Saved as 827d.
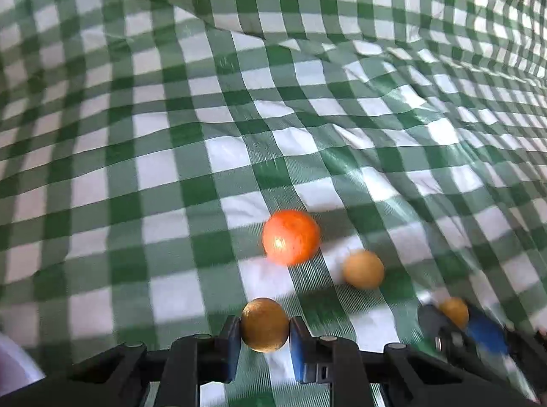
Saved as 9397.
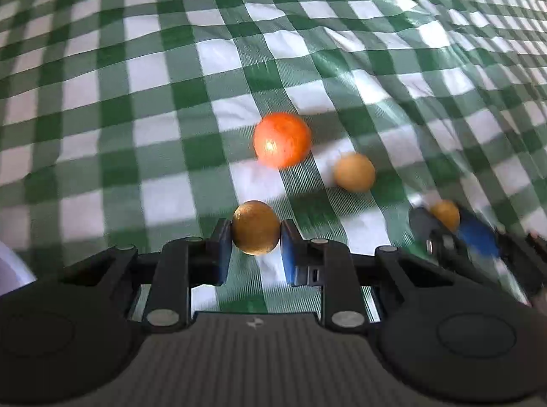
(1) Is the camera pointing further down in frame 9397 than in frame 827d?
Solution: yes
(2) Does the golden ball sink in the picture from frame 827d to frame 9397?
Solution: no
